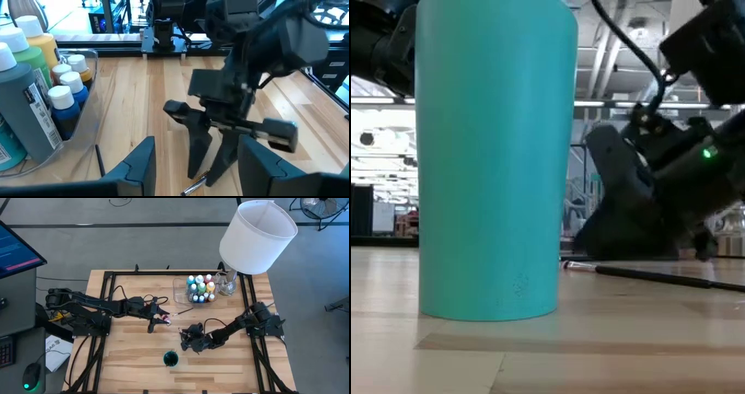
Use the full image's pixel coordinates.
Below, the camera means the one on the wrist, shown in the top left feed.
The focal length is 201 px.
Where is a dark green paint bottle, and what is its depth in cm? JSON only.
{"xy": [12, 105], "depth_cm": 22.2}
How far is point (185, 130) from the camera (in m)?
0.345
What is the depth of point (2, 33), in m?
0.225
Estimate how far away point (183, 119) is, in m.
0.283
